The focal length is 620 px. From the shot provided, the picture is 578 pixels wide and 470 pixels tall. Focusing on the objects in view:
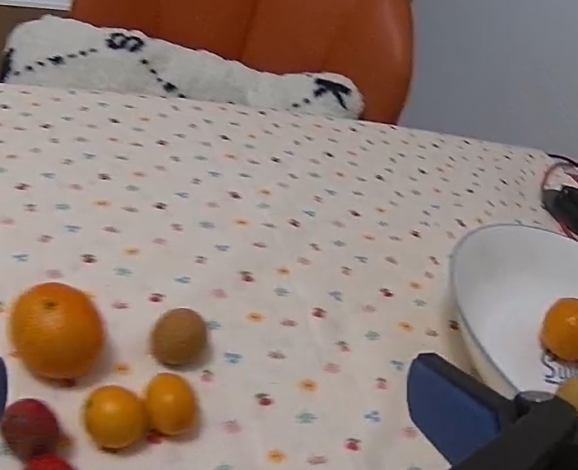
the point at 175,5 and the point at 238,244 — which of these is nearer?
the point at 238,244

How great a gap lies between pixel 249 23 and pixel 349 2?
0.15 meters

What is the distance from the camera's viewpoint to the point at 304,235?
39.6cm

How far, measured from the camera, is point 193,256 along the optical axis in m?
0.35

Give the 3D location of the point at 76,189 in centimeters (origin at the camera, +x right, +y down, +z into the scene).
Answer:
(-13.3, -2.8, 36.9)

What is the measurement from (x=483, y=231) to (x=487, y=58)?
1.24 m

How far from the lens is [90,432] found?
8.75 inches

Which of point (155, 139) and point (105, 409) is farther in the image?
point (155, 139)

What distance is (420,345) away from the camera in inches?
13.19

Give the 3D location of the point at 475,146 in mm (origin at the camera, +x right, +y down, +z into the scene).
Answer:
(199, -92, 624)

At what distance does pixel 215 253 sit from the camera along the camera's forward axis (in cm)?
35.7

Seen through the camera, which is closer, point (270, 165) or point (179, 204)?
point (179, 204)

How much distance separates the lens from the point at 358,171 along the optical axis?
1.628 ft

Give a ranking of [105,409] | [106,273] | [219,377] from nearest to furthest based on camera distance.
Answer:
[105,409] < [219,377] < [106,273]

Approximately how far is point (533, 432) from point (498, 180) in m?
0.50

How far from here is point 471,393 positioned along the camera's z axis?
0.12 m

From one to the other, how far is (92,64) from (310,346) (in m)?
0.54

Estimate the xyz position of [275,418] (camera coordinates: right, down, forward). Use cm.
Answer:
(-0.5, 8.3, 26.8)

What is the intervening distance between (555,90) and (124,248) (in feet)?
3.93

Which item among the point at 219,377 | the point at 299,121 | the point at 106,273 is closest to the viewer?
the point at 219,377

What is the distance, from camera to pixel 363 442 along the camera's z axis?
0.885ft

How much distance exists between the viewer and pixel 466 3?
1.55 meters

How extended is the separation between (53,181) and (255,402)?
0.650 ft
